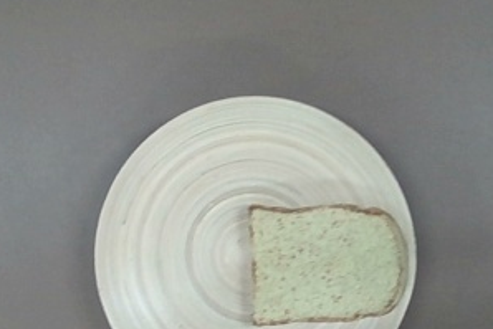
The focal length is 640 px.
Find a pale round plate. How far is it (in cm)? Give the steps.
Position in the image: (174, 220)
Edges: (95, 255), (414, 255)
Apparent span = 414 - 95 = 319 px
Physical span ≈ 30.0 cm
Depth = focal length · physical span / apparent span = 640 · 30.0 / 319 = 60.2 cm
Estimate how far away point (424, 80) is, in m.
0.627
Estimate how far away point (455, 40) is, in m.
0.622
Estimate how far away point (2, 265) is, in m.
0.653
